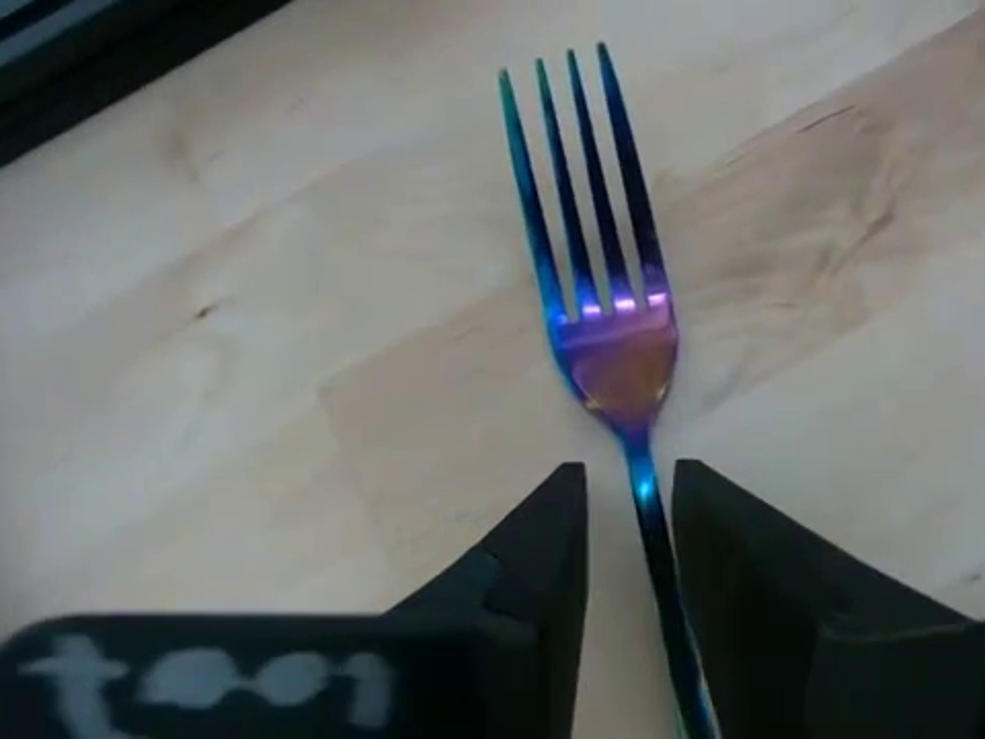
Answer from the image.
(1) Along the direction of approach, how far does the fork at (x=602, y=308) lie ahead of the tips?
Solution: 2.6 cm ahead.
